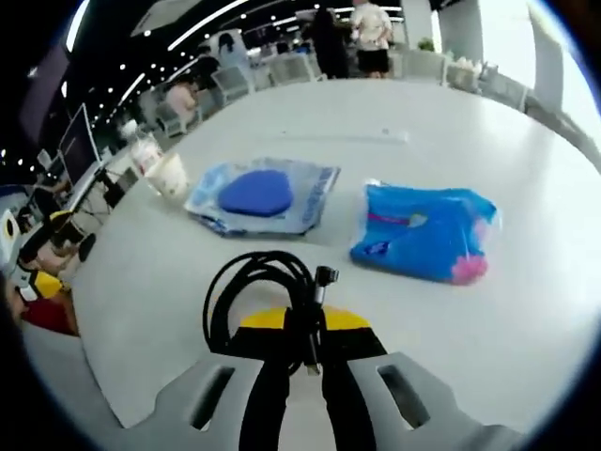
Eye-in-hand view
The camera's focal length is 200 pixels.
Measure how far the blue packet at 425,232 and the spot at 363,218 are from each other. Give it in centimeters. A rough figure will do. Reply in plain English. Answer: From the blue packet at 425,232 to the spot at 363,218 it is 6 cm.
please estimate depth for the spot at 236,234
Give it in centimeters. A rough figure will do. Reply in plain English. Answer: Looking through the camera, the spot at 236,234 is about 22 cm away.
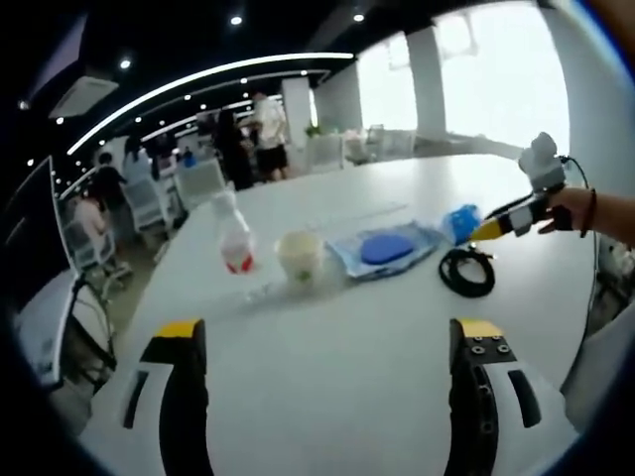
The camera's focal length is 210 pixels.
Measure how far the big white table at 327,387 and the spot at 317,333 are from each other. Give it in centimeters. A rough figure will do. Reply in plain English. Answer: From the big white table at 327,387 to the spot at 317,333 it is 8 cm.
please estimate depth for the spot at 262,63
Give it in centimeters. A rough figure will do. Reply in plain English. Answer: Looking through the camera, the spot at 262,63 is about 335 cm away.
